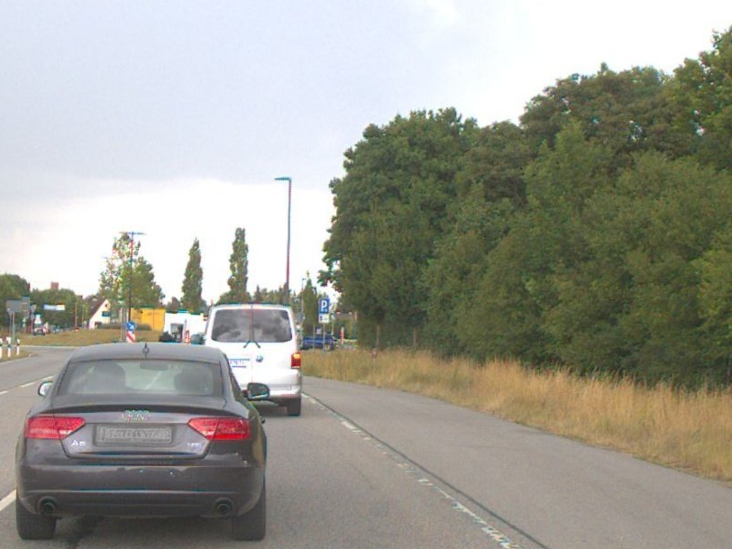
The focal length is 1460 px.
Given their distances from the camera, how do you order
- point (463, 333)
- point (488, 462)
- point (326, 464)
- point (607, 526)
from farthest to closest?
point (463, 333) → point (488, 462) → point (326, 464) → point (607, 526)

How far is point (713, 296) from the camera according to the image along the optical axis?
30.9m

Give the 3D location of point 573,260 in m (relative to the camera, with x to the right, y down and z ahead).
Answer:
(6.19, -0.40, 44.18)

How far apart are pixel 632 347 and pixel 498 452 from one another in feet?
63.3

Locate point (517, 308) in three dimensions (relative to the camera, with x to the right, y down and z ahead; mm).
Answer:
(4618, 1012, 44996)

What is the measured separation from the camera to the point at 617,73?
68439 mm

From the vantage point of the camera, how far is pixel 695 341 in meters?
34.1

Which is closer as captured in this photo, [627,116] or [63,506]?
[63,506]

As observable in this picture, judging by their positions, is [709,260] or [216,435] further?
[709,260]

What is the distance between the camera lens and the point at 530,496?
1417 cm

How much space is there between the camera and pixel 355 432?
22.5 m

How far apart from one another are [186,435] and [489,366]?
31.9m

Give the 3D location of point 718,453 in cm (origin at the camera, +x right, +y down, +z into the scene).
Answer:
(461, 225, 1942)

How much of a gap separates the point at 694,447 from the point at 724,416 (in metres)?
0.69

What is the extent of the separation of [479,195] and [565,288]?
18.5 meters

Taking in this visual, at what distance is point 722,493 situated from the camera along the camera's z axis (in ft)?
51.4

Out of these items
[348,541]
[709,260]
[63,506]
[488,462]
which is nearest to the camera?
[63,506]

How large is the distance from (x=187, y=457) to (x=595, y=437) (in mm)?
15872

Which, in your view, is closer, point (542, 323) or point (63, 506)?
point (63, 506)

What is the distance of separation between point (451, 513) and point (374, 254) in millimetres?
58337

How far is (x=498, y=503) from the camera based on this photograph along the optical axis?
13.3m

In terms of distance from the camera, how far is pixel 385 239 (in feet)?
215

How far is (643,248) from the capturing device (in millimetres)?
37966
